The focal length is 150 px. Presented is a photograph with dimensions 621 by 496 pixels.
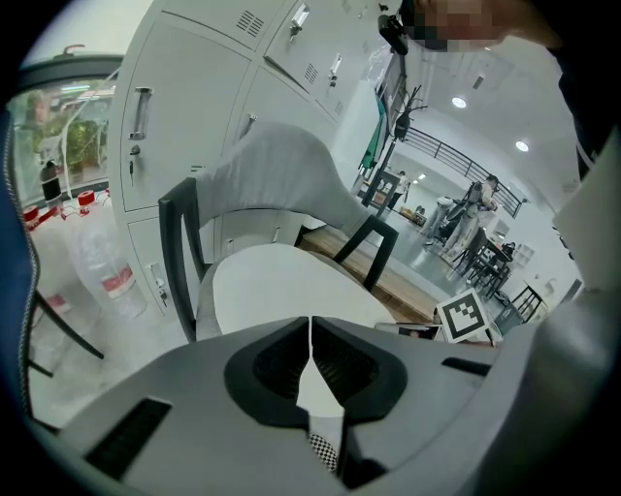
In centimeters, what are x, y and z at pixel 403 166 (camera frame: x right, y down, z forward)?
(352.0, -302.4, 457.1)

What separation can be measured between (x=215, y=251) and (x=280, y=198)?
1.114 feet

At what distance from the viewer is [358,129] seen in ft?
2.518

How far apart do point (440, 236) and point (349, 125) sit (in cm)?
426.6

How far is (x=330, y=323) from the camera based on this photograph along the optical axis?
0.091m

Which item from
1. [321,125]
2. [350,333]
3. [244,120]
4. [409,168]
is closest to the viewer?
[350,333]

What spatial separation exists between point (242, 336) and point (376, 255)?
17.01 inches

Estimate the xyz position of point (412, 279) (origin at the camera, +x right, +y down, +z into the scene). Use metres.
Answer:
(0.921, 0.297, 1.135)

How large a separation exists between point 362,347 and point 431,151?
6.783 m

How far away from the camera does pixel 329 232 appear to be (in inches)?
53.03

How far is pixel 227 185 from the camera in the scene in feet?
1.041

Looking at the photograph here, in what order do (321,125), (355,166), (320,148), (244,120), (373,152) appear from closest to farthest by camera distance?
(244,120)
(320,148)
(321,125)
(355,166)
(373,152)

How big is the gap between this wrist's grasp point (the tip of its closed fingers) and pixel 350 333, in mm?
38

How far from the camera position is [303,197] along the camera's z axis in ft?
1.616

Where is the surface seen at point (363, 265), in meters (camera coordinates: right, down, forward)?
(0.412, 0.151, 1.078)

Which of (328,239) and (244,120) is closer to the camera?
(244,120)

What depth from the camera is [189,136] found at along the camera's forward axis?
0.244 m

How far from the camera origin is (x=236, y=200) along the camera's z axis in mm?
365

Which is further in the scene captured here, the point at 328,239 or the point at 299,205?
the point at 328,239

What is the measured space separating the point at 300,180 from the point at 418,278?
4.224ft

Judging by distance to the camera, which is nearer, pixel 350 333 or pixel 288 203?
pixel 350 333

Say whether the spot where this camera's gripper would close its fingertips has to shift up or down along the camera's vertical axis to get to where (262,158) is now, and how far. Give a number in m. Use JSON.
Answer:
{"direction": "up", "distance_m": 0.304}

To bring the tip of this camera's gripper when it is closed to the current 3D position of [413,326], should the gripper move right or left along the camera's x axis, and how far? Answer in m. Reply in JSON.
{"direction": "right", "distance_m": 0.171}

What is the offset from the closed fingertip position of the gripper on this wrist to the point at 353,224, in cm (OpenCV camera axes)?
(14.2, -12.8, 37.3)

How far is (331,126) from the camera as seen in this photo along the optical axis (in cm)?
64.4

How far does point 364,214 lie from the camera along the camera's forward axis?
451 millimetres

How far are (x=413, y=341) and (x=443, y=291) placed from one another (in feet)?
5.023
